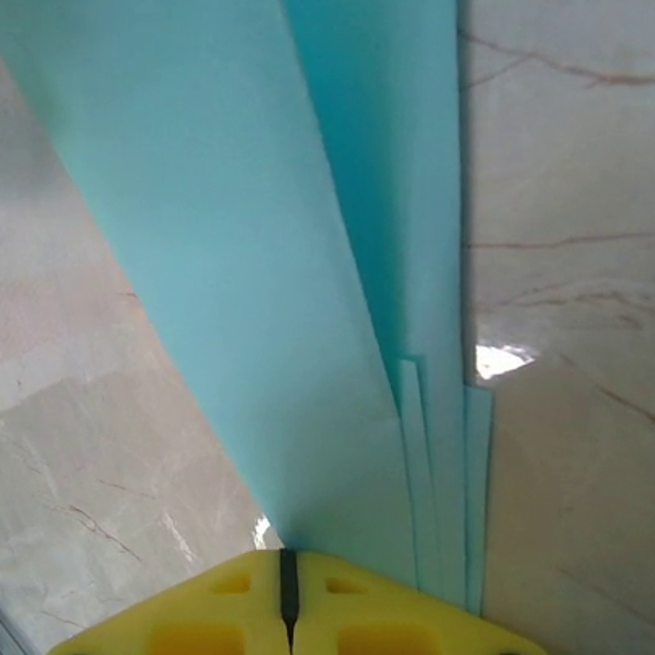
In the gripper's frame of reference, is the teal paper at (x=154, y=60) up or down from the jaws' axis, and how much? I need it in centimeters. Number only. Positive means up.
6.9
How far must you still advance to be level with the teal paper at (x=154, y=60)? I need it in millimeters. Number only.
22
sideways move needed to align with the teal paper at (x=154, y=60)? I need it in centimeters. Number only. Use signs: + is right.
-1.8
